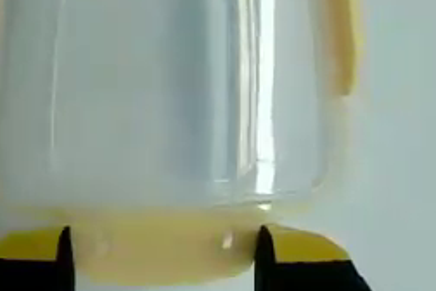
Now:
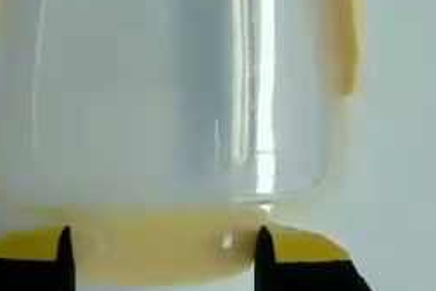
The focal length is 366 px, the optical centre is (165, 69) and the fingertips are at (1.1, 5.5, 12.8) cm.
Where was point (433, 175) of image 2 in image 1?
[434, 184]
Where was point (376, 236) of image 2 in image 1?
[376, 238]
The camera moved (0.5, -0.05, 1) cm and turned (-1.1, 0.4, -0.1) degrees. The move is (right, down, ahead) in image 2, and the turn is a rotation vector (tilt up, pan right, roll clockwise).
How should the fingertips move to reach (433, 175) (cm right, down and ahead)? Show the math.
Same point in image 1: (434, 184)
Lens distortion: too large to triangulate
Depth ≈ 20.8 cm
Right of the camera ≈ 19.7 cm
Down from the camera ≈ 7.8 cm
From the fingertips = (right, down, depth) - fingertips = (19.7, 7.8, 20.8) - (1.1, 5.5, 12.8) = (18.6, 2.3, 8.0) cm
If I closed now, would that point be between the fingertips? no
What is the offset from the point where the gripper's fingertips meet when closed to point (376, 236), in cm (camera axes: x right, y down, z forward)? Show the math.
Same point in image 1: (376, 238)
Lens distortion: too large to triangulate
Depth ≈ 19.5 cm
Right of the camera ≈ 14.0 cm
Down from the camera ≈ 11.0 cm
From the fingertips = (right, down, depth) - fingertips = (14.0, 11.0, 19.5) - (1.1, 5.5, 12.8) = (12.9, 5.5, 6.7) cm
If I closed now, would that point be between the fingertips? no
